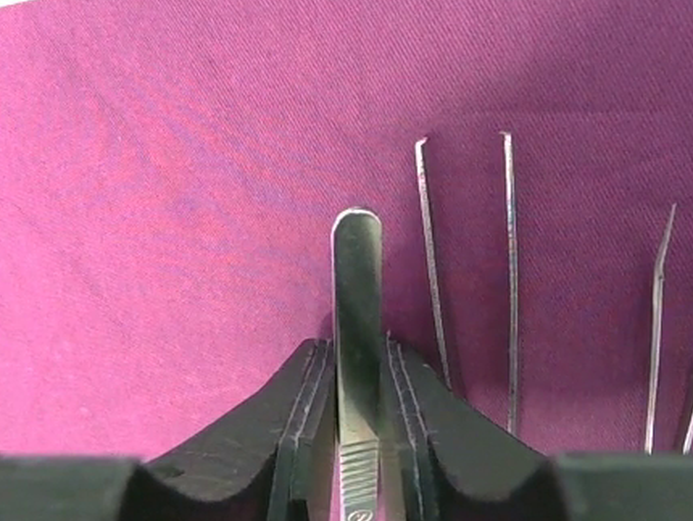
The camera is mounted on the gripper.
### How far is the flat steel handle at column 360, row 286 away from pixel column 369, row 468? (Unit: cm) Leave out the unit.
4.5

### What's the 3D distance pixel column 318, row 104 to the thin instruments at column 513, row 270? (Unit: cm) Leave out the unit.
5.3

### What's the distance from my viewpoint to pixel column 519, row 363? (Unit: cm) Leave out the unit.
13.7

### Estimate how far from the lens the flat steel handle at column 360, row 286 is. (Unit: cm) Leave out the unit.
12.0

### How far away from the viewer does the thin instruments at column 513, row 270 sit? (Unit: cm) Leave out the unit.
12.9

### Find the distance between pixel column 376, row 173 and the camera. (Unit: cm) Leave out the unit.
13.3

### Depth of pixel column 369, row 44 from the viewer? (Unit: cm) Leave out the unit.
12.3

